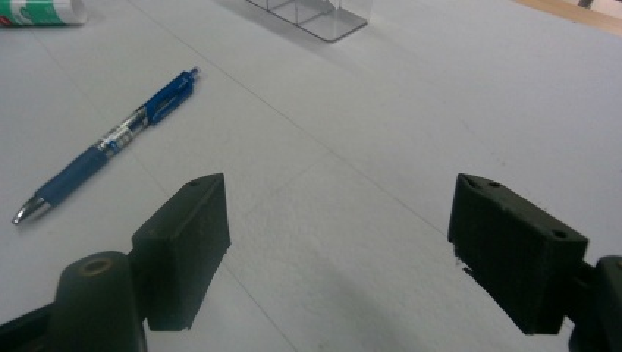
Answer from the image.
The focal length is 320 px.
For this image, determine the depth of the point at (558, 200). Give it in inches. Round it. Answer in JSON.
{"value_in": 7}
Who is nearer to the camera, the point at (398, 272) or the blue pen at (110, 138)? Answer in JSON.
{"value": "point at (398, 272)"}
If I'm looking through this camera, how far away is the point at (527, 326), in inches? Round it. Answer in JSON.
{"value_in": 3}
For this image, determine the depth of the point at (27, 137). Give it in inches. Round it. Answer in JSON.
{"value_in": 8}
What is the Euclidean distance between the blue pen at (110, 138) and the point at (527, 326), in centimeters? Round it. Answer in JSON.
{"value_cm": 22}
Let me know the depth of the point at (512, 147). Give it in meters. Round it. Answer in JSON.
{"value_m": 0.21}
